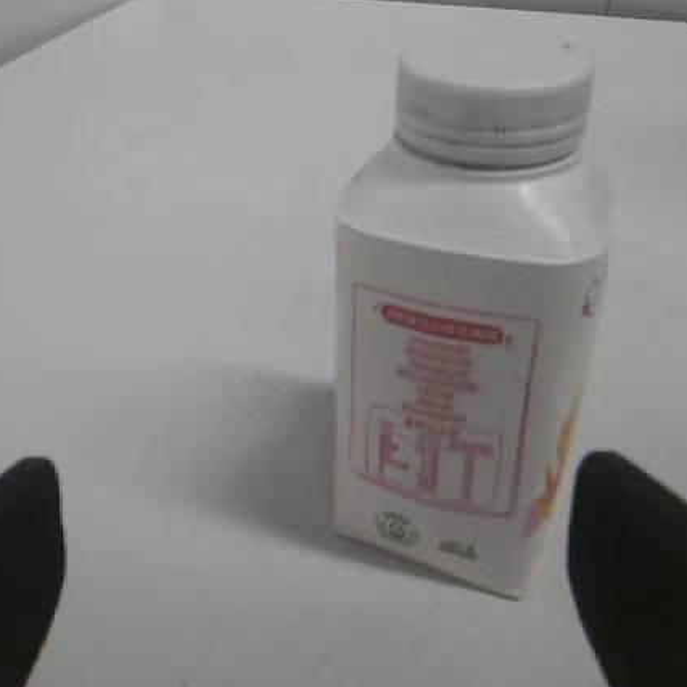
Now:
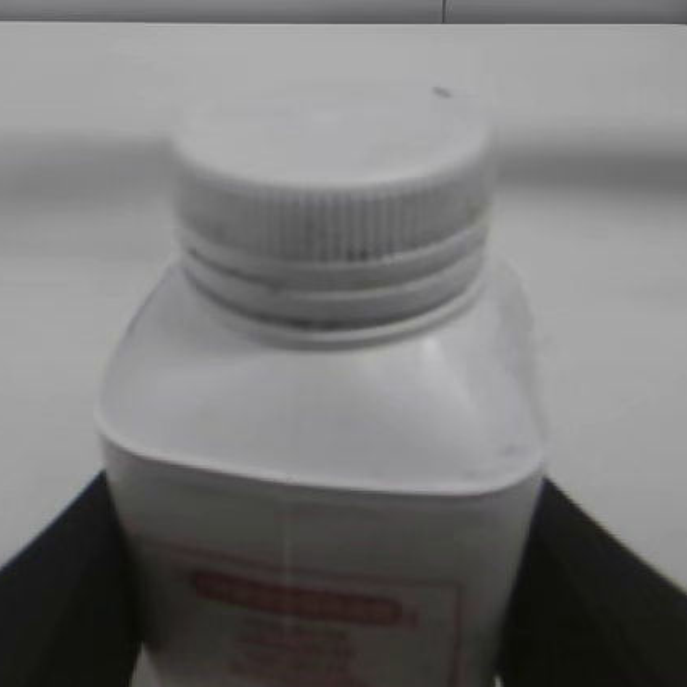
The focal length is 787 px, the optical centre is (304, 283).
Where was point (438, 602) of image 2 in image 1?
moved
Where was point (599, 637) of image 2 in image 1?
on the gripper
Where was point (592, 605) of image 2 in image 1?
on the gripper
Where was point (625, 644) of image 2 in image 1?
on the gripper
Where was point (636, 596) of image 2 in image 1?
on the gripper
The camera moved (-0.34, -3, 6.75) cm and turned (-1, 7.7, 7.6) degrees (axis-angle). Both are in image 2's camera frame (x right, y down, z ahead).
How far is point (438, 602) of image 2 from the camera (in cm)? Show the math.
In image 1: it moved, so can't triangulate
Estimated depth ~ 8.9 cm
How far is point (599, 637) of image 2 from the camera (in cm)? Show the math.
In image 1: it moves with the camera, so can't triangulate
Estimated depth ~ 7.5 cm
